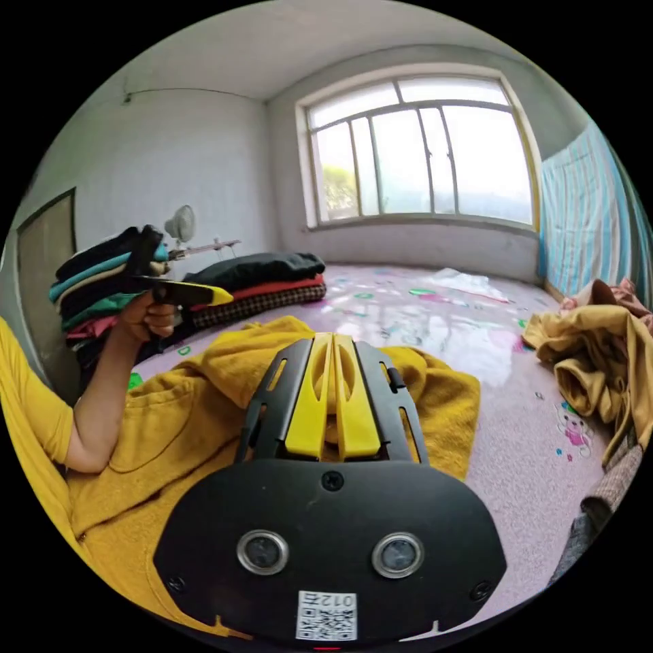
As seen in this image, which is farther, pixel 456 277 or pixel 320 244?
pixel 320 244

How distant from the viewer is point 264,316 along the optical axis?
2.162 ft

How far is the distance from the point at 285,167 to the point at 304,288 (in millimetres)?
2240

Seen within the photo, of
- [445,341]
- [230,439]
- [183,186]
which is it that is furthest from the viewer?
[183,186]

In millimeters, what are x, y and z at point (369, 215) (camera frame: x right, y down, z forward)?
(453, -1227, 1765)

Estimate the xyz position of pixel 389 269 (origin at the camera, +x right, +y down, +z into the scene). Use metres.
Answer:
(0.507, -0.503, 1.430)

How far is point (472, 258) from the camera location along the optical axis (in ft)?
4.139

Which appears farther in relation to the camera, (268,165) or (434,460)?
(268,165)

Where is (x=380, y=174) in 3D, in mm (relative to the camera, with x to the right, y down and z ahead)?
(566, -1639, 1533)

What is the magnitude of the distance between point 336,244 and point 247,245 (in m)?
1.057

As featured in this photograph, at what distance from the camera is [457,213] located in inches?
50.78

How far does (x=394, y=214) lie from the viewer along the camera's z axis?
5.278ft

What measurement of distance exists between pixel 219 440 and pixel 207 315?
0.528 m

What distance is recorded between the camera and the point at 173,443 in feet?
0.648

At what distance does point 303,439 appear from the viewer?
62 mm

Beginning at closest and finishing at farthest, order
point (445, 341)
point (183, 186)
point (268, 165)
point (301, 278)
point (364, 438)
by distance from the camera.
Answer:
point (364, 438), point (445, 341), point (301, 278), point (183, 186), point (268, 165)

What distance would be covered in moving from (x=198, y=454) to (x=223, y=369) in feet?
0.399

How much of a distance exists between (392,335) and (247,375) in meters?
0.380

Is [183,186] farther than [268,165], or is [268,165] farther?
[268,165]

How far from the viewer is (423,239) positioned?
145.5cm

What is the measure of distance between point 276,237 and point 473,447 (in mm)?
2730

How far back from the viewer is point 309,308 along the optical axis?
72.2cm

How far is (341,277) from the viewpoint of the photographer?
125.5cm
